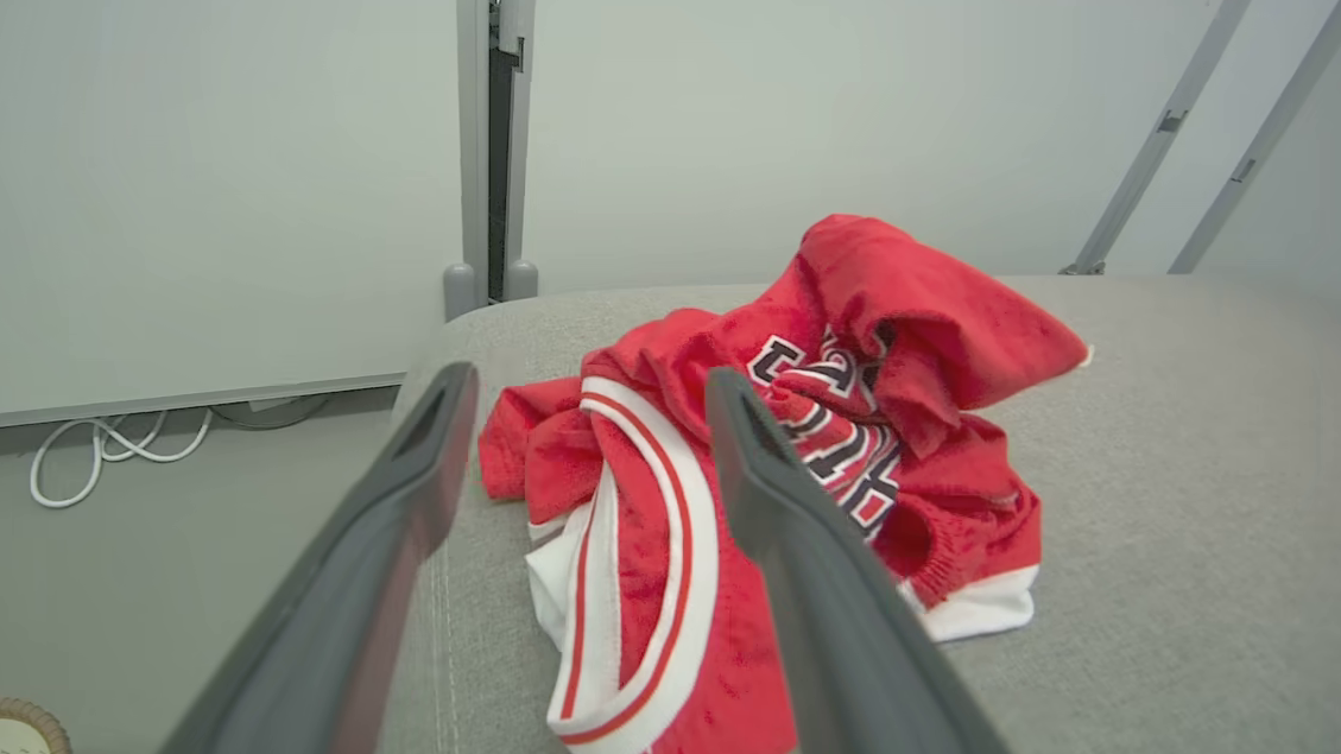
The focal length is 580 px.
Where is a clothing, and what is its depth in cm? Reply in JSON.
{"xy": [672, 488], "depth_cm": 20.3}
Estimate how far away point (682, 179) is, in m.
0.730
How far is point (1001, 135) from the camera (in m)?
0.820
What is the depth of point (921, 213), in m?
0.869
